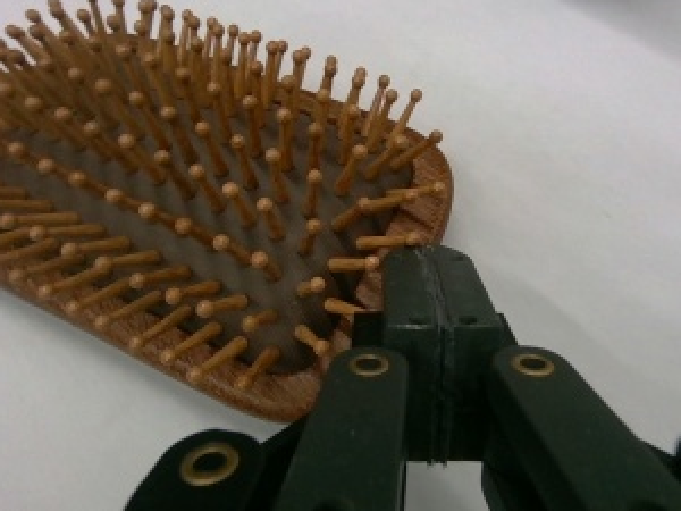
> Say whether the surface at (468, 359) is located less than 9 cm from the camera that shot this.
yes
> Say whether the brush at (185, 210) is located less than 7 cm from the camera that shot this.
no
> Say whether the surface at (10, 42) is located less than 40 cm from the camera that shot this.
yes
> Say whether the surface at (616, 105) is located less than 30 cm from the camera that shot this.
yes
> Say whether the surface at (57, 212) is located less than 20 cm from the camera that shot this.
yes
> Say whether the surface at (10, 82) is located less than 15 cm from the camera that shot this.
yes
